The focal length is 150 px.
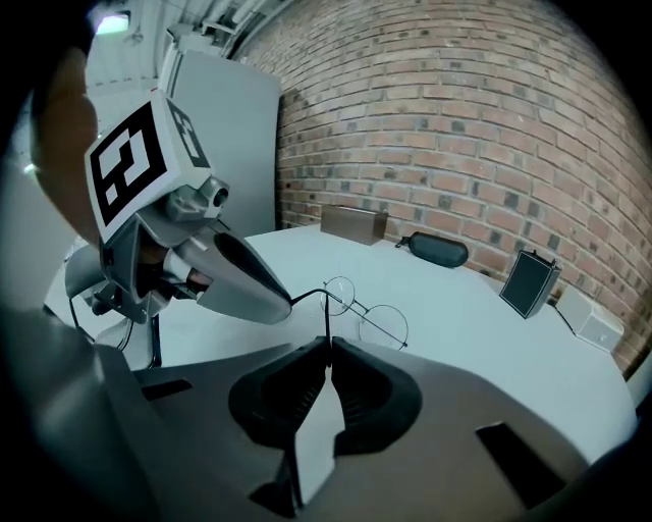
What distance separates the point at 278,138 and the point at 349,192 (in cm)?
57.7

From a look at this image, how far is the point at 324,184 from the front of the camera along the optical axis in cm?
63.2

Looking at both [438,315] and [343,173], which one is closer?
[438,315]

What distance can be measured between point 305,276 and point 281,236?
0.257 metres

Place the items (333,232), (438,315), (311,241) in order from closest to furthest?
(438,315) < (311,241) < (333,232)

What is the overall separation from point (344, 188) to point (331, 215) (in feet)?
0.546

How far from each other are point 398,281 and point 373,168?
0.417 m

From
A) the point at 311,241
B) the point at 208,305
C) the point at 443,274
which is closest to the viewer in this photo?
the point at 208,305

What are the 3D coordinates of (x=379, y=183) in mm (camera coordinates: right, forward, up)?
(176, 490, 275)

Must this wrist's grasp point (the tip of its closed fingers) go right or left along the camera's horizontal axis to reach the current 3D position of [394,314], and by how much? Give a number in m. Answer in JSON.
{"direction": "right", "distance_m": 0.105}

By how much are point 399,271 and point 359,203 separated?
0.344 m

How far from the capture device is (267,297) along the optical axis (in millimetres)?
114

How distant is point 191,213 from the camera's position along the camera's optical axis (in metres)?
0.080

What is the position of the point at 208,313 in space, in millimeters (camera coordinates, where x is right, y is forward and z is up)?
(-179, 188, -77)

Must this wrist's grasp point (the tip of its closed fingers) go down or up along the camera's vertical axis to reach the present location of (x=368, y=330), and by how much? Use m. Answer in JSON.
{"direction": "down", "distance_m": 0.037}

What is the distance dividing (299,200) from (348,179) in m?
0.309

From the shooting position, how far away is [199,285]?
0.085 meters

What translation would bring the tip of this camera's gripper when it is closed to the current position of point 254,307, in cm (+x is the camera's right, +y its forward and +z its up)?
(-5.0, 0.1, 1.8)

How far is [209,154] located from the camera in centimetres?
44.0

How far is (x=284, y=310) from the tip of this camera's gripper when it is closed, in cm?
3.9

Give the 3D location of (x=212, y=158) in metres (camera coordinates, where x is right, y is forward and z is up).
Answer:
(-0.463, 0.456, 0.410)

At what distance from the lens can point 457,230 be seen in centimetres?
38.2

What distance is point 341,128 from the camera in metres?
0.495

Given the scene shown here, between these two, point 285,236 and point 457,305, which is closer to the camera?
point 457,305

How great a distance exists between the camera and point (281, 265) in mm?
323

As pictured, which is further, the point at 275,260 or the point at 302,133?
the point at 302,133

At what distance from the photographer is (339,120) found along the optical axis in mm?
485
